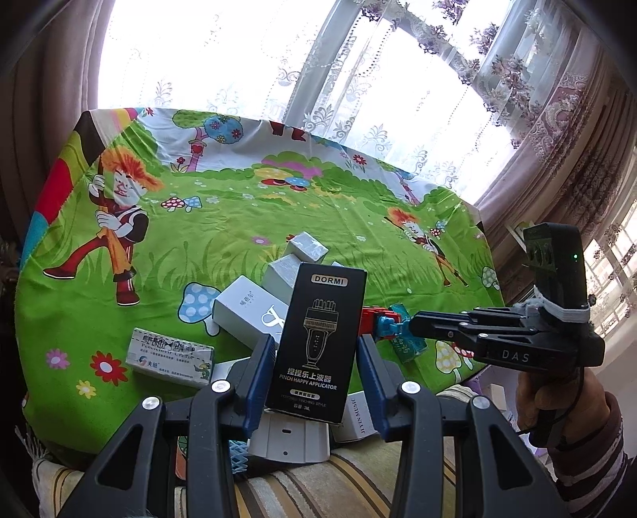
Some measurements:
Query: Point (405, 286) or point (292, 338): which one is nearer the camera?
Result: point (292, 338)
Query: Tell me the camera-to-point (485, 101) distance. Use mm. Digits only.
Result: 594
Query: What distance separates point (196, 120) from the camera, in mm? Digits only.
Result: 429
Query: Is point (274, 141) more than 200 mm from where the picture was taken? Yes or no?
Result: Yes
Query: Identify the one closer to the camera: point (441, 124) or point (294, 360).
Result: point (294, 360)
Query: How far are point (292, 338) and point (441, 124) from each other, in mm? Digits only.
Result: 916
